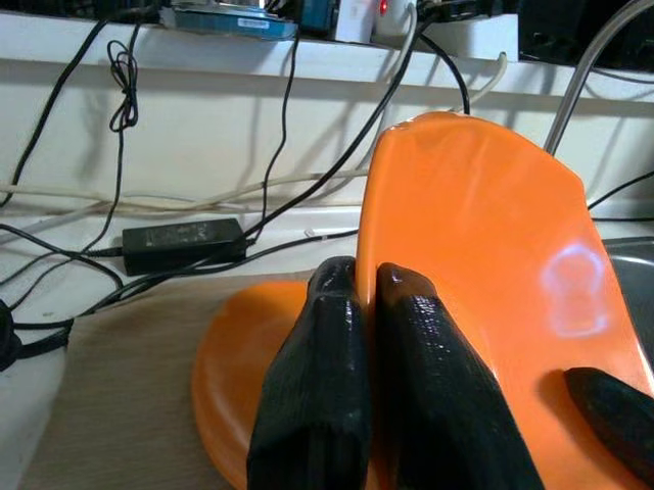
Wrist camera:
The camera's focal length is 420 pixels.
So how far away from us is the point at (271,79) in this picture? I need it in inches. 18.1
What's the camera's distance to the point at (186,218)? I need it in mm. 494
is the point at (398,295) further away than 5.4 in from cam no
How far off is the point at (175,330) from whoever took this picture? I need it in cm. 36.5
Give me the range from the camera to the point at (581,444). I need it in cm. 17.5
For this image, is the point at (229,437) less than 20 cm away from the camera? no
